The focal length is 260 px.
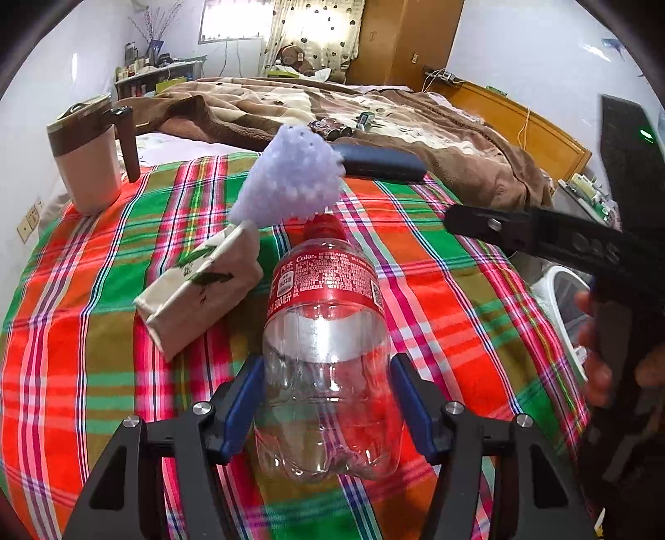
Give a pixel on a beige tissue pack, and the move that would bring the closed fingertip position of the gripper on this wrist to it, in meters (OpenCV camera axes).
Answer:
(200,287), offset (-0.063, -0.037, -0.015)

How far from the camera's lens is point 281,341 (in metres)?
0.101

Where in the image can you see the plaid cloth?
[84,332]

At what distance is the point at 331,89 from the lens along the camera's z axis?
1229 millimetres

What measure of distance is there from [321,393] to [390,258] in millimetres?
145

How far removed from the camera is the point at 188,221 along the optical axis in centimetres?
19.7

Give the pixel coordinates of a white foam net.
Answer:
[290, 182]

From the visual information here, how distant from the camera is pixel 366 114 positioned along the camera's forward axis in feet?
2.031

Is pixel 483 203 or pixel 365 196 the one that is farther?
pixel 483 203

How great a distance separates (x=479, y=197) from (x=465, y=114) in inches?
42.99

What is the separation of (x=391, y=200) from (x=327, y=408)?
242 millimetres

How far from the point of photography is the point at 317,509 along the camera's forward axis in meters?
0.091

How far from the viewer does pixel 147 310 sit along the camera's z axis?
0.397 feet

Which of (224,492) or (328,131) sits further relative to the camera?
(328,131)

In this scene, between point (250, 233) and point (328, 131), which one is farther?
point (328, 131)

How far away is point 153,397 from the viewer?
108 millimetres

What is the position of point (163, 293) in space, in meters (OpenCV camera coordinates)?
(-0.097, 0.001, 0.128)

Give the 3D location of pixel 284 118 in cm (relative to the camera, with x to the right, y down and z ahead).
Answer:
(-12.8, -50.1, 60.8)

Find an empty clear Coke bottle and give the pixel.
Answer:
[324,332]

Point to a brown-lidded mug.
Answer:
[87,158]

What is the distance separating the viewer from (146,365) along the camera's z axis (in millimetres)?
118

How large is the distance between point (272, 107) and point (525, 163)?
105.5cm
